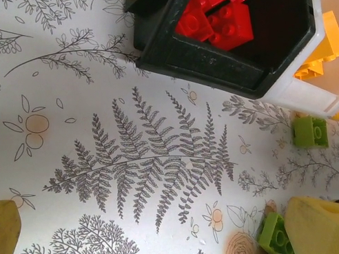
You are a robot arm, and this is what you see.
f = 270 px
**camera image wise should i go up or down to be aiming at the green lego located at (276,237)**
down

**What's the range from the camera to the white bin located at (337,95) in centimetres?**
27.3 cm

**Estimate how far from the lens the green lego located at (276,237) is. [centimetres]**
22.9 cm

